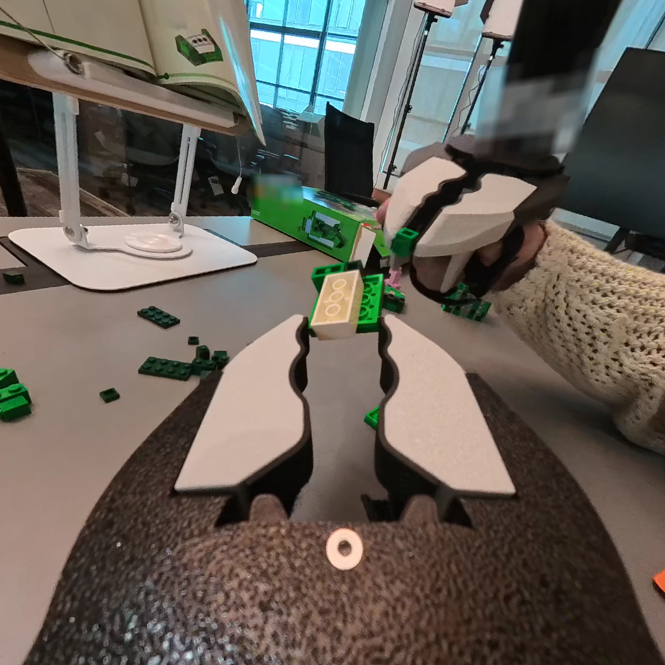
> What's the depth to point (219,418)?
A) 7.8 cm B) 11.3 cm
A
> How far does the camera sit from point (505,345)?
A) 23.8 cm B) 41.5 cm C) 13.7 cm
B
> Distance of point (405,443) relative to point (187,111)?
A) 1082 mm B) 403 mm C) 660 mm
B
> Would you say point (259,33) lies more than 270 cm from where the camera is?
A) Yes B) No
A
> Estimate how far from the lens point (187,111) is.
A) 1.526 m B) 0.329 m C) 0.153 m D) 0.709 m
B
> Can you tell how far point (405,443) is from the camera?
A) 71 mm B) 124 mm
A
